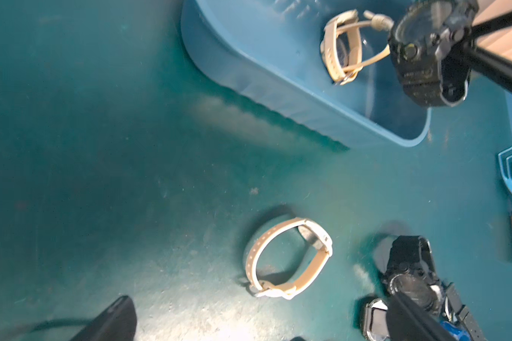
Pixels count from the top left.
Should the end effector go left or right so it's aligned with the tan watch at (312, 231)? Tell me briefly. Relative to my fingers, the tan watch at (312, 231) is on my right.
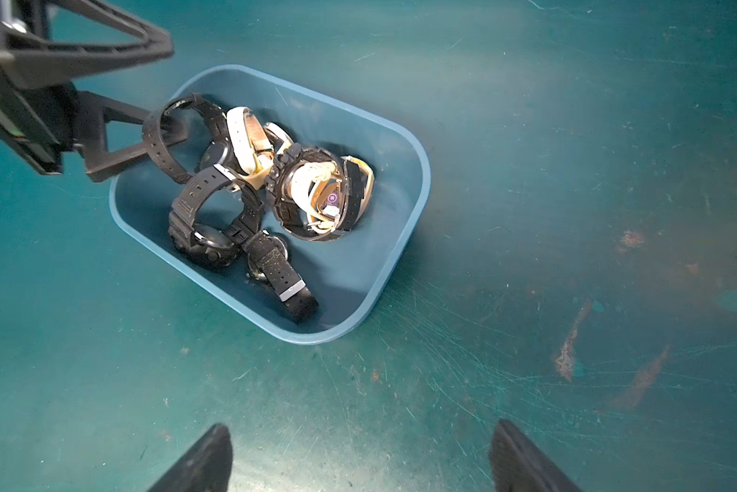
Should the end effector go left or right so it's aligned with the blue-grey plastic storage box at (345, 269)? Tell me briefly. Relative to my fingers, the blue-grey plastic storage box at (345, 269) is on my left.
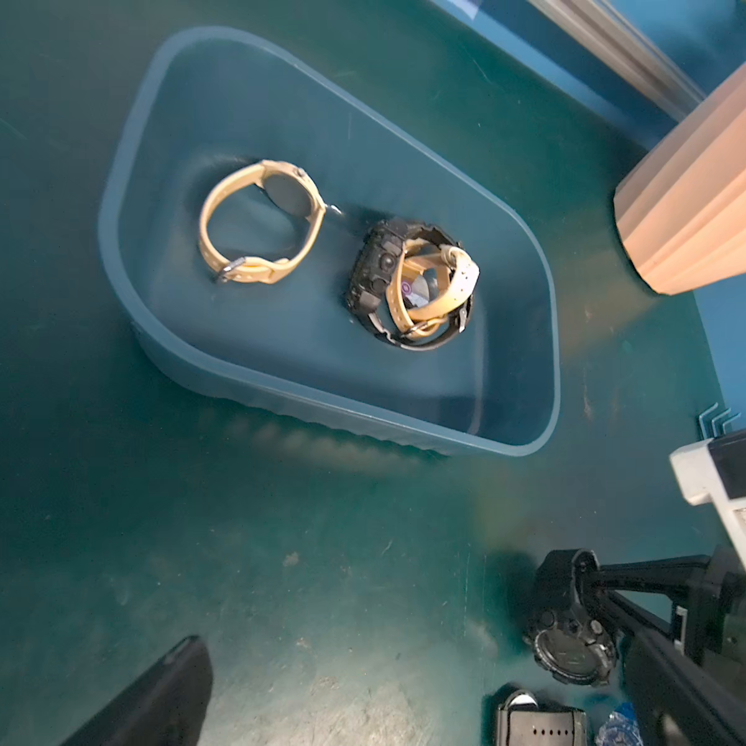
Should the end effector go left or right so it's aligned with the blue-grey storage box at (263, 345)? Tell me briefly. Relative to my fingers, the blue-grey storage box at (263, 345) is on my left.
